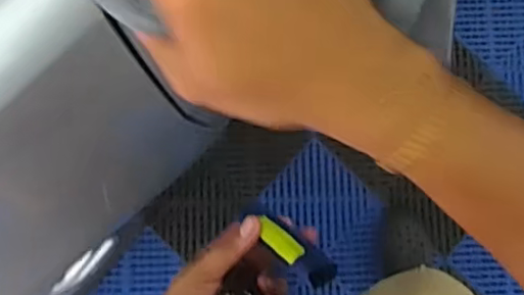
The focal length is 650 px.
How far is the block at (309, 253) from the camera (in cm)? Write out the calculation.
Edge pixels: (259, 216), (336, 276)
Actual size ≈ 7.5 cm
Size in the image = √((336 - 259)² + (276 - 216)²) = 98 px
Distance from the camera = focal length × actual size / size in the image = 650 × 7.5 / 98 = 49.7 cm
